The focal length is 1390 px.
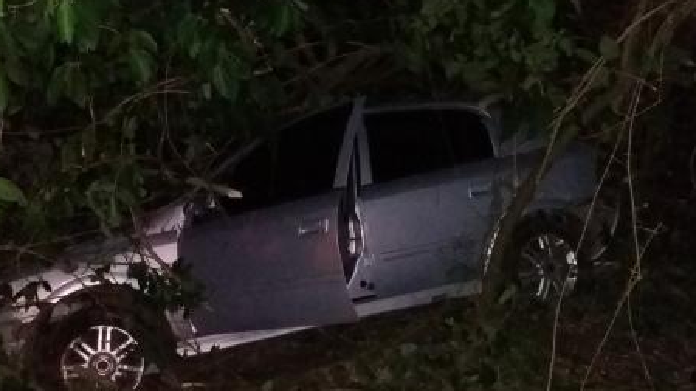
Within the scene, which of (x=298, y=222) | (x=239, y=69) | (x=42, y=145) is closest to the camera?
(x=239, y=69)

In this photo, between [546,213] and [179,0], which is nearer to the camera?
[179,0]

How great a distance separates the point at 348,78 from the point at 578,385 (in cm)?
234

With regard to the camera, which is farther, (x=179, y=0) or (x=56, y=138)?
(x=56, y=138)

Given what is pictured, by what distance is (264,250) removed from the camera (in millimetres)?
8394

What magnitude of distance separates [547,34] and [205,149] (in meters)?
2.05

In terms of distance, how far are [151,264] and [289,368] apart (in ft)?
4.42

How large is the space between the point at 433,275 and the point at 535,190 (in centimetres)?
165

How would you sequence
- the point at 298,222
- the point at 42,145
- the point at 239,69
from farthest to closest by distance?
the point at 298,222 → the point at 42,145 → the point at 239,69

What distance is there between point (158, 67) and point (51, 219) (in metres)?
1.07

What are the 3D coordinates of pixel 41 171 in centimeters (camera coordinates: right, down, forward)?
(-149, -12, 673)

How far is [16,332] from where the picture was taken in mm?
7619

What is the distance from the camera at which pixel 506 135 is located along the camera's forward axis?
6.76 meters

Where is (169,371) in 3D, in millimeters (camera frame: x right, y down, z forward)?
(-991, 977, 7680)

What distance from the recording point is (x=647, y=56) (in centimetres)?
560

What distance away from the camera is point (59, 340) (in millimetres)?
8046

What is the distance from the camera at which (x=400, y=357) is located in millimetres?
7301

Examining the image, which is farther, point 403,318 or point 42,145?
point 403,318

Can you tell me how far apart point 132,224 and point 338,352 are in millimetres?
1664

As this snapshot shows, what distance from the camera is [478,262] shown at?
8006 millimetres

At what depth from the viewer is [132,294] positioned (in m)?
7.29

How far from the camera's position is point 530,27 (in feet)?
19.4

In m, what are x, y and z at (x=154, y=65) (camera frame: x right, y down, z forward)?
(-0.78, -0.52, 5.60)
